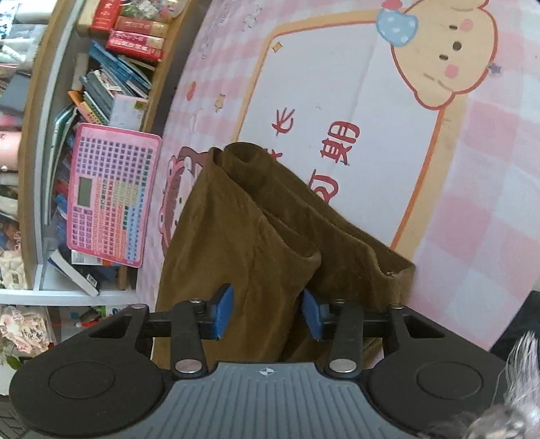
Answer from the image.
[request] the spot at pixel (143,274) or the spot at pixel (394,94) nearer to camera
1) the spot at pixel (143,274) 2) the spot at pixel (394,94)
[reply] 2
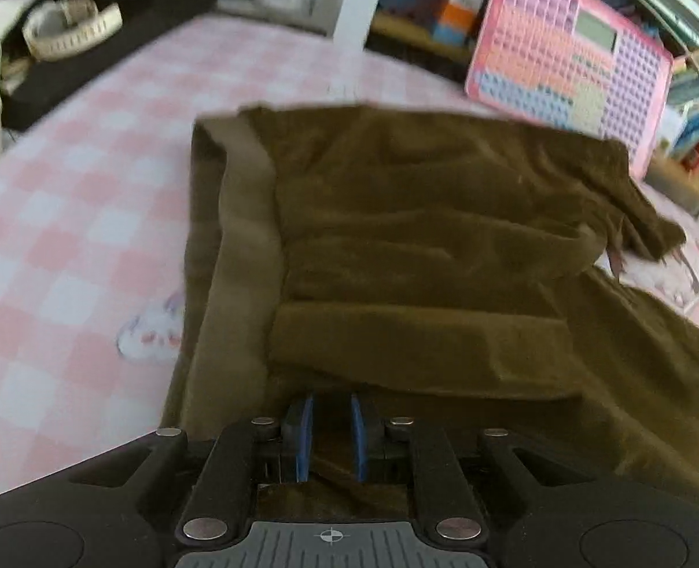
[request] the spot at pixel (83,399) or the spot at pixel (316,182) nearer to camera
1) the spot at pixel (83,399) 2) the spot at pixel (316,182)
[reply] 1
